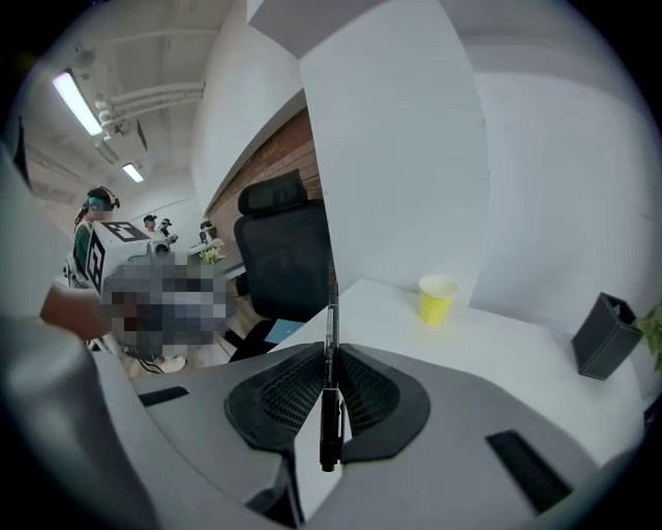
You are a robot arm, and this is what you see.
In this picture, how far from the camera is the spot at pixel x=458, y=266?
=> 263 millimetres.
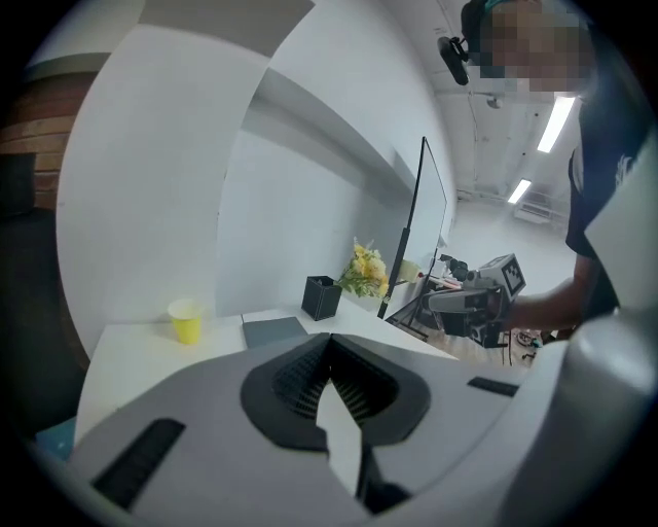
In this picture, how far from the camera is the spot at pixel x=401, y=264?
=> 796 millimetres.
